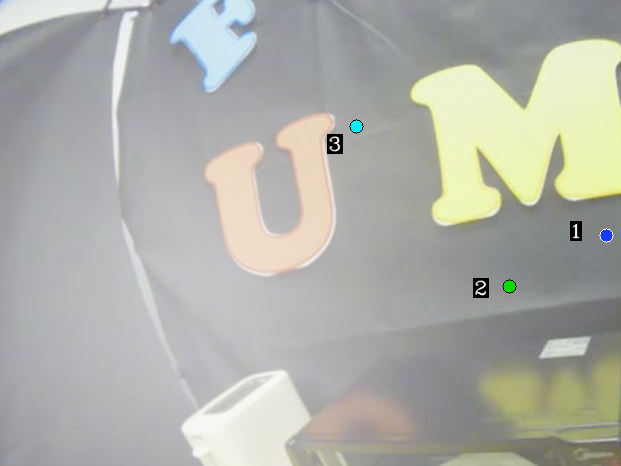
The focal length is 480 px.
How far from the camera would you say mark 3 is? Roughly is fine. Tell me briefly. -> Estimated at 826 mm.
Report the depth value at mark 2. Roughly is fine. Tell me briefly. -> Roughly 690 mm from the viewpoint.
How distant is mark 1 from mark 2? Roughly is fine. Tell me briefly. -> Around 183 mm, point to point.
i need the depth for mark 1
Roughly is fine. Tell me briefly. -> Looks like 599 mm.
